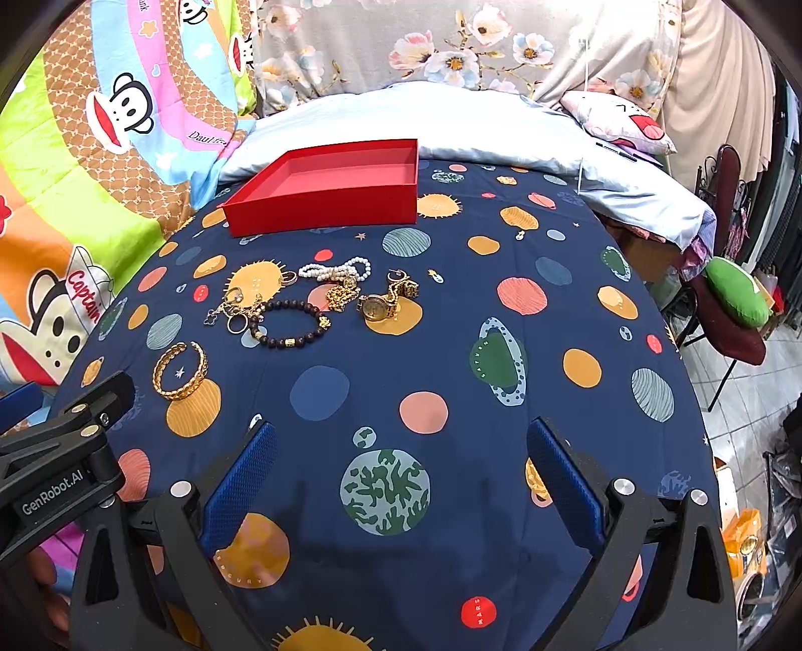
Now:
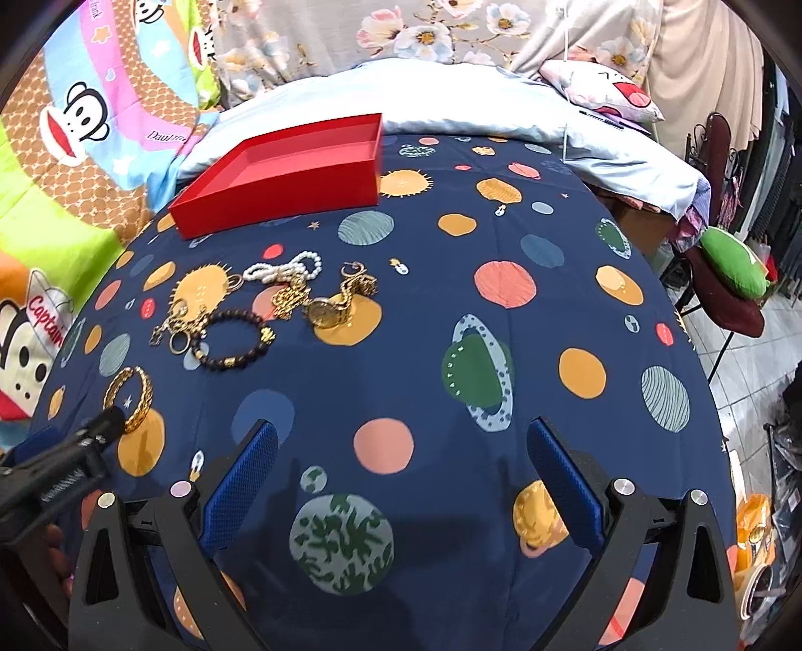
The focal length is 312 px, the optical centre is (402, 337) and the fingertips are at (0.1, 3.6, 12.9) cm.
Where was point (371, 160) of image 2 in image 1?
[414, 185]
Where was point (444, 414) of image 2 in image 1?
[472, 390]
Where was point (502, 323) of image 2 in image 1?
[518, 326]
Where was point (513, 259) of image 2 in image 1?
[528, 277]
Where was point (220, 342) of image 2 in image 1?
[278, 326]
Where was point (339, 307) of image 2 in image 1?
[389, 304]
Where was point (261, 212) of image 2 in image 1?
[311, 220]
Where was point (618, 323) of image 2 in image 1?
[614, 332]
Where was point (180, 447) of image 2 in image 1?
[237, 411]
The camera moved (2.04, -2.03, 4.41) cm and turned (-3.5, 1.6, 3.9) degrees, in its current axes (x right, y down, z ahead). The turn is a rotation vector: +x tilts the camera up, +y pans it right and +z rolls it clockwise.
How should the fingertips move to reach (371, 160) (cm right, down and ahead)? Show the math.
Same point in image 1: (414, 185)
Lens distortion: too large to triangulate
Depth: about 24.4 cm
Right of the camera: about -2.8 cm
Down from the camera: about -15.7 cm
Offset = (right, down, depth) - fingertips = (-2.8, -15.7, 24.4) - (0.1, 3.6, 12.9) = (-2.9, -19.3, 11.5) cm
Would the fingertips close on that exact spot? no
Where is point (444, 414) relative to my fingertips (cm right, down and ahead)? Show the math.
Same point in image 1: (472, 390)
Lens distortion: small
With the camera's turn undone = (472, 390) rotated by (3.5, -1.6, -3.9) degrees = (465, 366)
Shift in y = 366 - 414 = -48 px
Pixels from centre = 366 - 337 = 29 px
Depth = (focal length * move down - pixels from centre * move ahead) / shift = (312 * (-2.03) - 29 * 4.41) / (-48) = (-633.36 - 127.89) / (-48) = -761.25 / (-48) = 15.9 cm
Right of the camera: about 2.2 cm
Down from the camera: about 4.1 cm
Offset = (right, down, depth) - fingertips = (2.2, 4.1, 15.9) - (0.1, 3.6, 12.9) = (2.1, 0.5, 3.0) cm
Would the fingertips close on that exact spot? no
